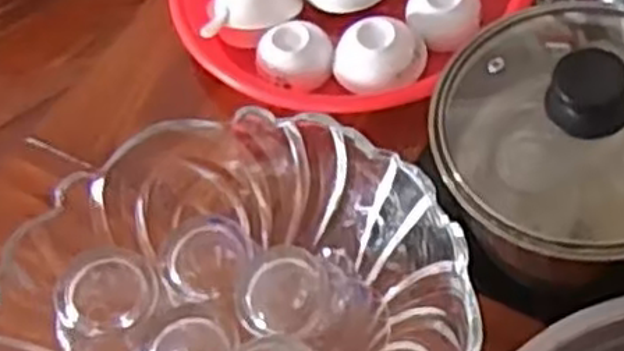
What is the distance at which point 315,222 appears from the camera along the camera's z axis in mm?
516

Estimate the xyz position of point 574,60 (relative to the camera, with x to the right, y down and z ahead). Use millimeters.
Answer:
(130, -57, 443)

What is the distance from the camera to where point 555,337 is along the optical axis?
0.44 meters

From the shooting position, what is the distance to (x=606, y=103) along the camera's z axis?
44.6 centimetres

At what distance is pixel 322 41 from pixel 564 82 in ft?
0.70

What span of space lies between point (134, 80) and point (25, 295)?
21.5 cm

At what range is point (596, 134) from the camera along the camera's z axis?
0.46m

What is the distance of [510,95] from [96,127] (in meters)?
0.28

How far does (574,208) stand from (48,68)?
0.81 metres

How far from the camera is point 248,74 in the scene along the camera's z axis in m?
0.62

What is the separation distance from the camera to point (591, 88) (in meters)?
0.44

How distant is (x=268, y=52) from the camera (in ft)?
2.03

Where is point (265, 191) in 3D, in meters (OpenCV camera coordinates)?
(-0.025, 0.009, 0.521)

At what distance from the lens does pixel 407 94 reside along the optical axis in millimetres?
602

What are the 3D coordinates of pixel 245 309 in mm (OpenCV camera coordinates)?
(-29, 59, 417)

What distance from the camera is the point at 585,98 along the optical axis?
1.460ft
